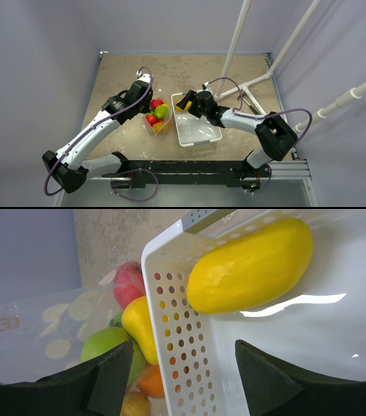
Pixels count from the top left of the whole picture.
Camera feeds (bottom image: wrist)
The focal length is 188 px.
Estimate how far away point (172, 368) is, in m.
0.19
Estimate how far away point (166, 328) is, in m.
0.19
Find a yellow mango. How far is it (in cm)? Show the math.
Pixel: (250, 267)
Endpoints: (187, 296), (313, 245)
Size in the image = √((313 - 187)² + (296 - 245)²) = 136 px
Real size ≈ 11.2 cm
Depth = focal length · real size / size in the image = 188 · 11.2 / 136 = 15.5 cm
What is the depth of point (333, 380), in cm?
7.1
